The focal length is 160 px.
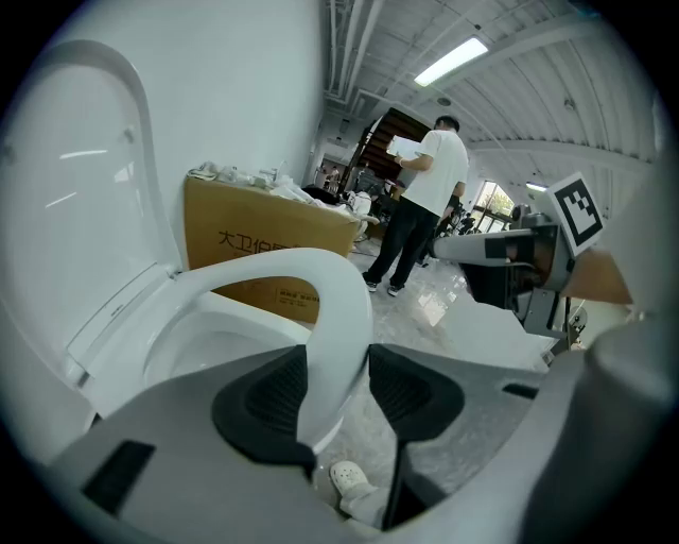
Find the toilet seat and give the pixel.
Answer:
(342,299)

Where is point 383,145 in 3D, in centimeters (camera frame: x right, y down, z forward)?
(120.0, -317.3, 348.3)

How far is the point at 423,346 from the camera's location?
3.429ft

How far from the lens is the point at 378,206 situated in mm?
3044

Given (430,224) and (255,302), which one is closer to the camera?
(255,302)

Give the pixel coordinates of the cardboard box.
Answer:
(256, 250)

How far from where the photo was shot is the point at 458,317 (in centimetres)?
130.7

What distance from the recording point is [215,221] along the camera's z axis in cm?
58.2

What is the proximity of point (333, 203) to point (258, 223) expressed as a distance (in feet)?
1.496

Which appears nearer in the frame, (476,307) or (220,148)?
(220,148)

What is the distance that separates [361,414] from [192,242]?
3.575 ft

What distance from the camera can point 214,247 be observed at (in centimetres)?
63.5

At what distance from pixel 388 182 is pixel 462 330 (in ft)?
11.417

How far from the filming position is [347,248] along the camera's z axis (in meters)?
0.693

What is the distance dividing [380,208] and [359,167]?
187.6 centimetres

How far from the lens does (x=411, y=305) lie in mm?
1490

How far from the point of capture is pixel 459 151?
87.1cm

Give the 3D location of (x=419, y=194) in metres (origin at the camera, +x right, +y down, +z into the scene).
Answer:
(0.611, -0.535, 1.054)
